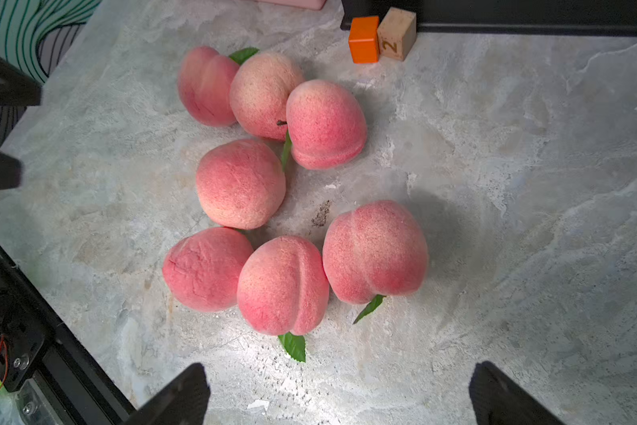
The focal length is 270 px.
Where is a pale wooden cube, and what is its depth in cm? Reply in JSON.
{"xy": [396, 33], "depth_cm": 27.0}
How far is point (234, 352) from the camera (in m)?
0.265
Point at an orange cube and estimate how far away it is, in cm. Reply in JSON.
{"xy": [364, 40], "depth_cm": 28.0}
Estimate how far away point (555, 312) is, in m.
0.208
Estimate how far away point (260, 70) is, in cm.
24.8
